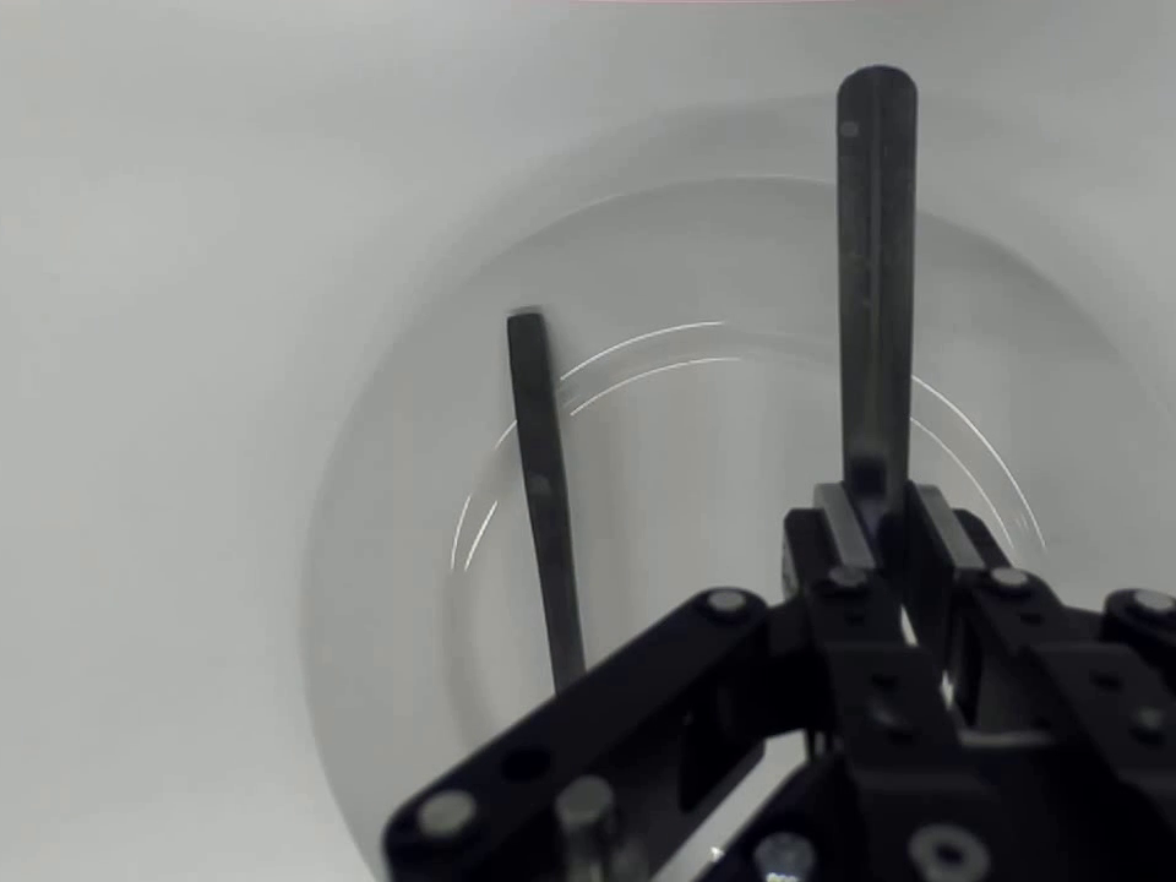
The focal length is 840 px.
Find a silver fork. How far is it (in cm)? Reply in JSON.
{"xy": [877, 270], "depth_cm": 16.4}
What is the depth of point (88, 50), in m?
0.290
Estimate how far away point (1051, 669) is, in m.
0.098
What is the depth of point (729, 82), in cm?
24.7
